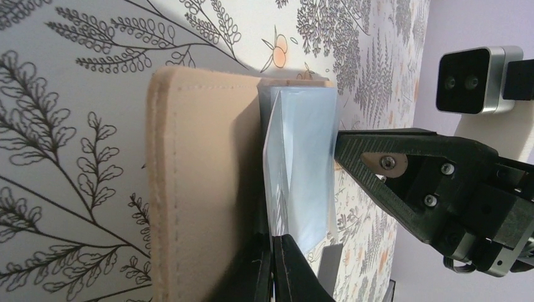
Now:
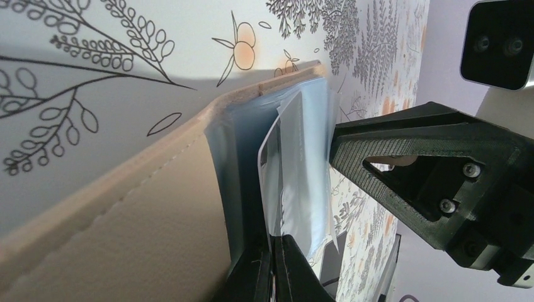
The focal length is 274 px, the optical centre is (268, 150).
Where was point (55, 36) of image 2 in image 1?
[187, 13]
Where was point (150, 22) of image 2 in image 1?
[231, 19]
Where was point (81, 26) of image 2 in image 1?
[199, 11]
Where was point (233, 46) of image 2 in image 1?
[273, 49]
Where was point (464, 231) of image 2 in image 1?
[445, 224]
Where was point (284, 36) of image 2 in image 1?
[305, 52]
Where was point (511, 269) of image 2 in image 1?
[485, 256]
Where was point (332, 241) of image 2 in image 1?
[330, 247]
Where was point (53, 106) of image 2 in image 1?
[178, 51]
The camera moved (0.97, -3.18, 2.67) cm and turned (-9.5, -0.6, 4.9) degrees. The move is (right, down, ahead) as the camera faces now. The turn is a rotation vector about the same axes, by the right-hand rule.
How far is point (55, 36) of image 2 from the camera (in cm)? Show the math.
In image 1: (187, 13)
Lens distortion: small
Corrected for the turn = (187, 13) rotated by (9.5, 0.6, -4.9) degrees = (167, -40)
Shift in x = 167 − 55 = 112 px
Pixels from centre = 167 − 268 = -101 px
Depth = (focal length × move right − pixels from centre × move ahead) / shift = (274 × 0.97 − (-101) × 2.67) / 112 = (265.78 − (-269.67)) / 112 = 535.45 / 112 = 4.8 cm
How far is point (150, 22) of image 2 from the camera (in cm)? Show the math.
In image 1: (231, 19)
Lens distortion: small
Corrected for the turn = (231, 19) rotated by (9.5, 0.6, -4.9) degrees = (216, -38)
Shift in x = 216 − 150 = 66 px
Pixels from centre = 216 − 268 = -52 px
Depth = (focal length × move right − pixels from centre × move ahead) / shift = (274 × 0.97 − (-52) × 2.67) / 66 = (265.78 − (-138.84)) / 66 = 404.62 / 66 = 6.1 cm
